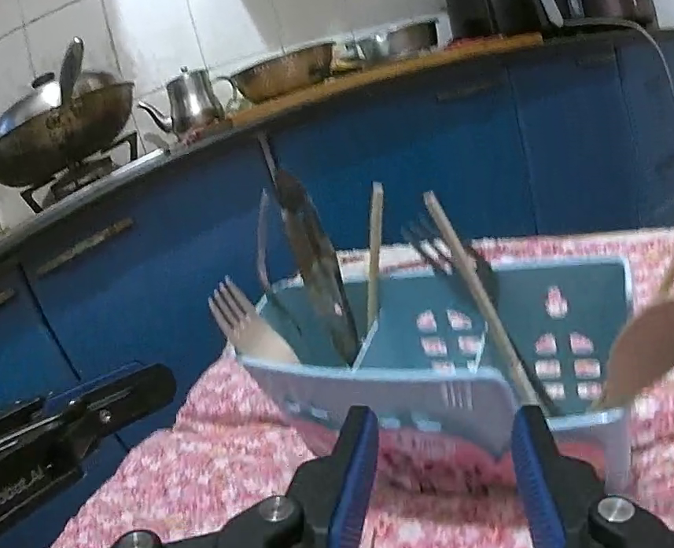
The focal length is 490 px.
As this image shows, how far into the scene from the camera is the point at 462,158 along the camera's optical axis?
0.802 meters

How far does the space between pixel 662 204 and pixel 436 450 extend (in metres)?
1.264

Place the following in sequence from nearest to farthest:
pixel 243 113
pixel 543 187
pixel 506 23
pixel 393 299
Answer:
pixel 393 299 < pixel 243 113 < pixel 543 187 < pixel 506 23

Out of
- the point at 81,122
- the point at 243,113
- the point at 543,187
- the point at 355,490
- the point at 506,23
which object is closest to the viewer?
the point at 355,490

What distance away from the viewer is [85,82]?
675 mm

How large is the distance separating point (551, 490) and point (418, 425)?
0.412ft

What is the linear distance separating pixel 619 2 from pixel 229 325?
4.315 ft

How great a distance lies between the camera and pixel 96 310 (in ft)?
1.984

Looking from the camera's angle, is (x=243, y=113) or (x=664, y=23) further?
(x=664, y=23)

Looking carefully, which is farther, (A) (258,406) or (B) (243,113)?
(B) (243,113)

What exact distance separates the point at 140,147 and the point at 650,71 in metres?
1.263

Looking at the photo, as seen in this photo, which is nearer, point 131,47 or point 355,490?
point 355,490

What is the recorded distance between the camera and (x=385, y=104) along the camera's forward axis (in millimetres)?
720

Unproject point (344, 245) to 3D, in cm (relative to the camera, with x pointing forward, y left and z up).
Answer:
(74.4, -1.0, 4.3)

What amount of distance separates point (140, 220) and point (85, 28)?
67.5 centimetres

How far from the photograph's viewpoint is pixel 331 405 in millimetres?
225

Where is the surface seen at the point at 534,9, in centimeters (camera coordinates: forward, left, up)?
(98.3, -44.6, 66.2)

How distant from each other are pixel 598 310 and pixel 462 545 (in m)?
0.132

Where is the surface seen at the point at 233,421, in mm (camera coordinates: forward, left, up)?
(397, 93, -123)

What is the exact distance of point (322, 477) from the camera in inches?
3.59

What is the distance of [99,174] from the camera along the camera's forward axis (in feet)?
2.523

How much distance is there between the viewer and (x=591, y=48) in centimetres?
87.6

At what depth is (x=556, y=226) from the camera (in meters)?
0.944
